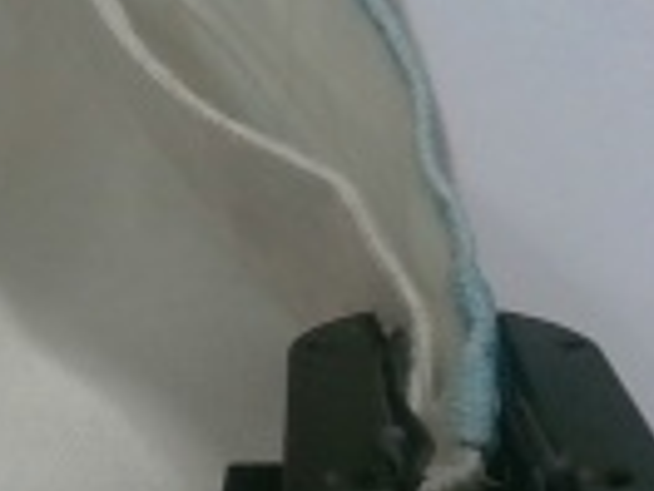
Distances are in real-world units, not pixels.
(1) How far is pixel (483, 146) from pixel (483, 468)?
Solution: approximately 26.7 centimeters
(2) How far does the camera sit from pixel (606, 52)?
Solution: approximately 38.7 centimeters
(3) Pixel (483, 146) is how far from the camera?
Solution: approximately 35.1 centimeters
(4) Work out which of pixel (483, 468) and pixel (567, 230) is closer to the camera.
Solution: pixel (483, 468)
